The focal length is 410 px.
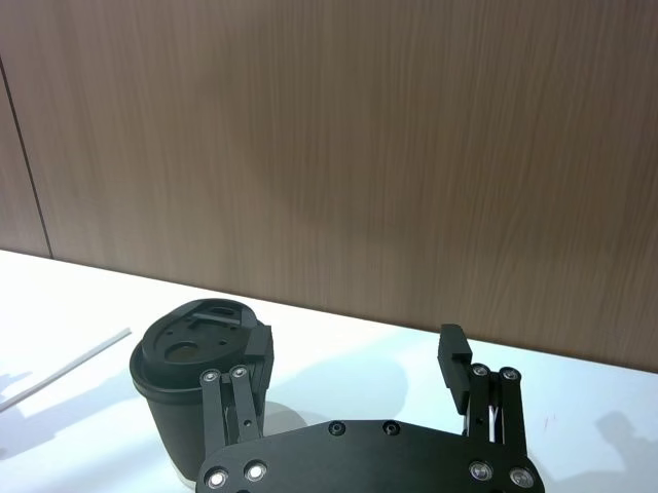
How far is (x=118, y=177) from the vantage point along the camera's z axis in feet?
1.702

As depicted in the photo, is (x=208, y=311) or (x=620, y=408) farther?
(x=620, y=408)

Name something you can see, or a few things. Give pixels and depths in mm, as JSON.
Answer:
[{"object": "cup", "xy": [170, 410], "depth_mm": 228}]

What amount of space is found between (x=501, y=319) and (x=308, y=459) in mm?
364

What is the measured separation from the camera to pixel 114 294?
0.522m

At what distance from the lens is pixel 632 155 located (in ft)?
1.075

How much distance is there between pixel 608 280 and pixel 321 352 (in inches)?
11.08

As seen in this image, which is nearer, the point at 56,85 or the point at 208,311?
the point at 208,311

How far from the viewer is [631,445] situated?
12.28 inches

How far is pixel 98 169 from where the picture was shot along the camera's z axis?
1.723ft

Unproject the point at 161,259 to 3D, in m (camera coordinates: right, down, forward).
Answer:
(-0.229, 0.017, 0.548)

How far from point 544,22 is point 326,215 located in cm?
25.8

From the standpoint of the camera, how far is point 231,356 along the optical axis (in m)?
0.236

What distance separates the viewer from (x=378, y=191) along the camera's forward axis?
0.413 metres

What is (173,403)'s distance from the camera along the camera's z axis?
0.224 meters

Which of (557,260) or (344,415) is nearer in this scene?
(344,415)

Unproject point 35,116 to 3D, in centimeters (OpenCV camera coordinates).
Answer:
(-38.8, -17.2, 52.6)

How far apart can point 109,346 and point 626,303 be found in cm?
51.3
